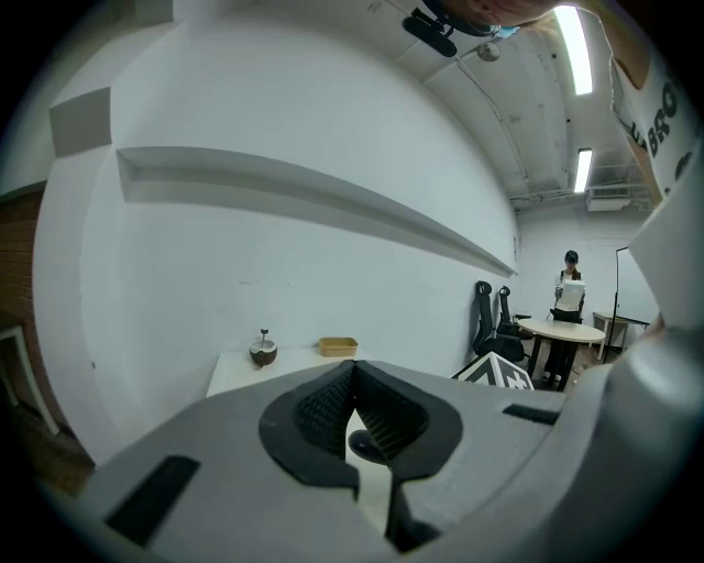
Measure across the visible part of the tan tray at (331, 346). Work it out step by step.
Real size ≈ 16.2 cm
Opposite edges: (320, 347), (356, 347)
Size in pixels = 356 - 320 = 36 px
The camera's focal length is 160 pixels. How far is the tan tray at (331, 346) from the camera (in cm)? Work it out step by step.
Depth = focal length × real size / size in pixels = 160 × 16.2 / 36 = 72.0 cm
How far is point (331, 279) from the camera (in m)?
0.811
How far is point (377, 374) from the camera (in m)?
0.083
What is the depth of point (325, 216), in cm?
78.5
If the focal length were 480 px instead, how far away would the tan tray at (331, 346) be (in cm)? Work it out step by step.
Depth = focal length × real size / size in pixels = 480 × 16.2 / 36 = 216.0 cm
